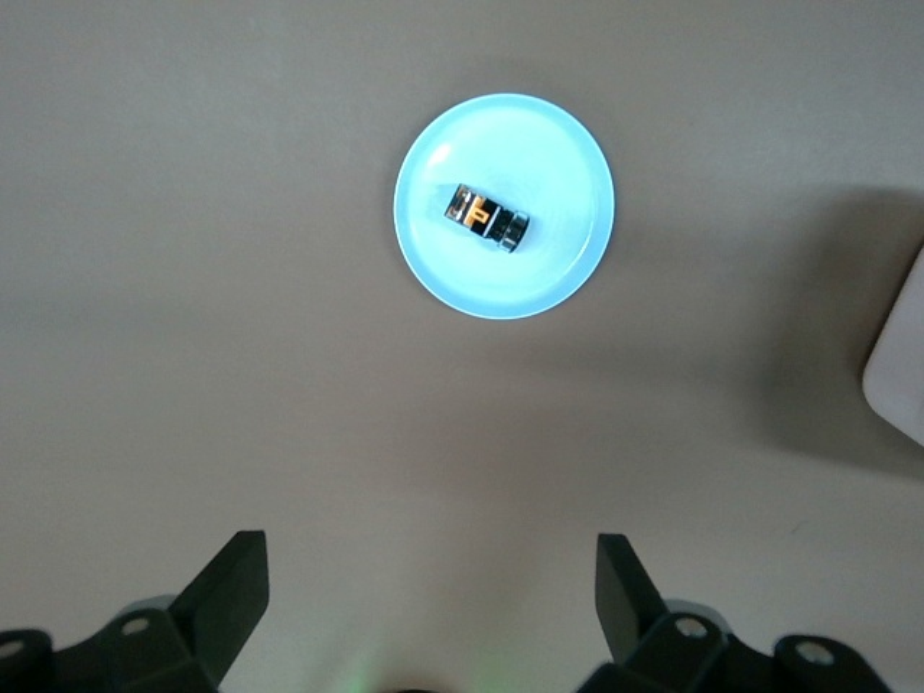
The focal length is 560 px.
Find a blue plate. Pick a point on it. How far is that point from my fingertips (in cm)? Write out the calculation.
Where the fingertips would meet: pixel (431, 564), depth ≈ 16.4 cm
Blue plate: pixel (514, 147), depth ≈ 46.9 cm
Ahead = object depth - fingertip depth = 46.9 - 16.4 = 30.5 cm
Right of the fingertips ≈ 5.1 cm
Down from the fingertips ≈ -23.4 cm
Straight-line distance = sqrt(ahead^2 + right^2 + down^2) = sqrt(30.5^2 + 5.1^2 + (-23.4)^2) = 38.8 cm
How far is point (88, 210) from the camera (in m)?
0.497
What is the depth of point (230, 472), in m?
0.574
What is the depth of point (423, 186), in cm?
47.9
